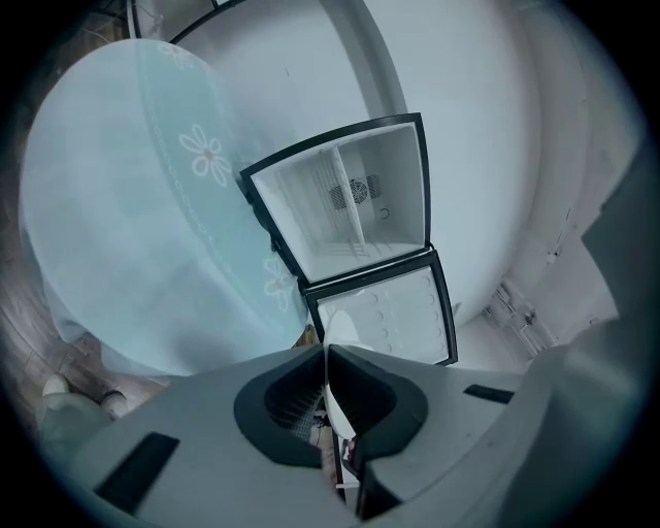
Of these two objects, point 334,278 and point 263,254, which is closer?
point 263,254

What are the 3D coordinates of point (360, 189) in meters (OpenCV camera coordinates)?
(0.110, -0.276, 0.532)

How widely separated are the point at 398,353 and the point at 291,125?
1.117 meters

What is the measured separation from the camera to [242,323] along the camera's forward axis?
9.25 inches

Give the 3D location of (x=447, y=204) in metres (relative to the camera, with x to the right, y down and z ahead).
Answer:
(0.805, -0.413, 0.888)

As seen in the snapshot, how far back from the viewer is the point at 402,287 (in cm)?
44.4

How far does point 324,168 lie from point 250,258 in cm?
39.1

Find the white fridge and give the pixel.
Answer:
(356, 201)

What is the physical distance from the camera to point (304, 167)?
476mm

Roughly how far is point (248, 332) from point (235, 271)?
111 millimetres

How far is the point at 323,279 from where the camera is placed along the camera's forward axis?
512 millimetres

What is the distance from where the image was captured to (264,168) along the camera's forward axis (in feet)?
1.001

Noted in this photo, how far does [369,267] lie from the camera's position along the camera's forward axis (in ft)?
1.577

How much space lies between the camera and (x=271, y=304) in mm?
339

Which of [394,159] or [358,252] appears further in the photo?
[358,252]

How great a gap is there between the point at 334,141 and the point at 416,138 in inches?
7.61

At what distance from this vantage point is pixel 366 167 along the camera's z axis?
1.610 feet

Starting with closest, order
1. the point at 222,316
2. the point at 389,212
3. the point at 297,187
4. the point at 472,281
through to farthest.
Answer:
1. the point at 222,316
2. the point at 297,187
3. the point at 389,212
4. the point at 472,281
